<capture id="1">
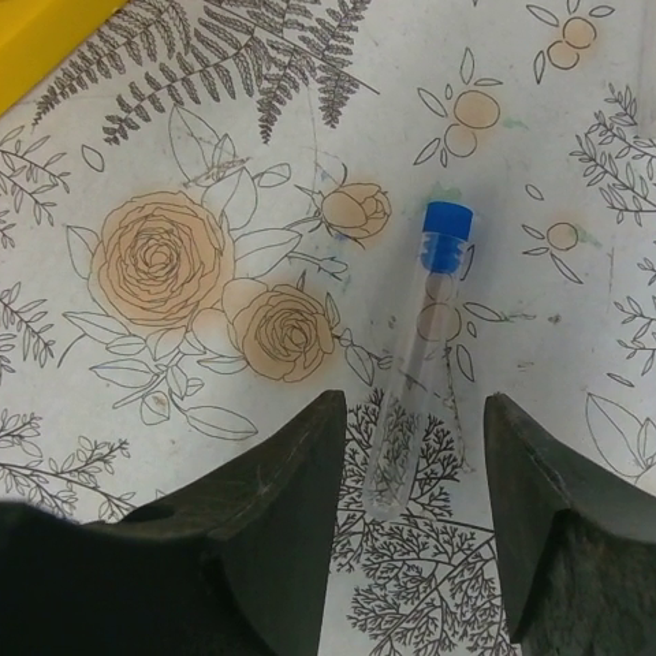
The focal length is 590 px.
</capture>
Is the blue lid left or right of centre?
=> right
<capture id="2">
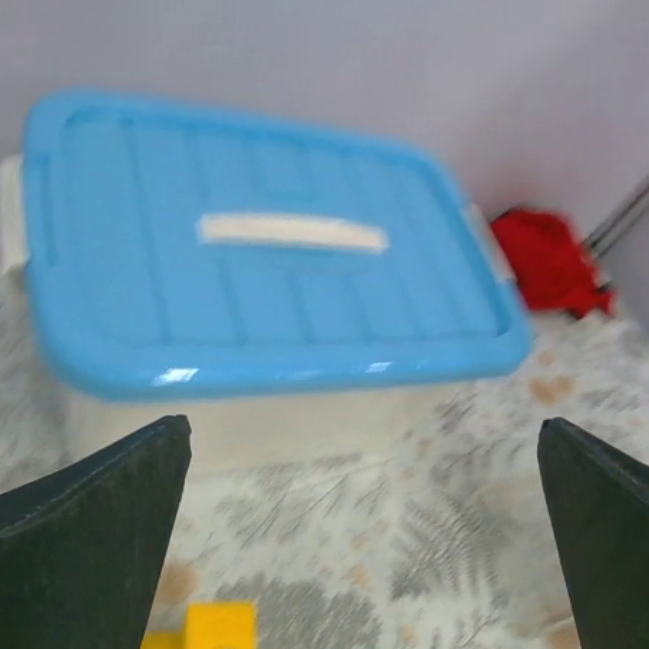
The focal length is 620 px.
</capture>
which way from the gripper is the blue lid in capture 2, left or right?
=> left
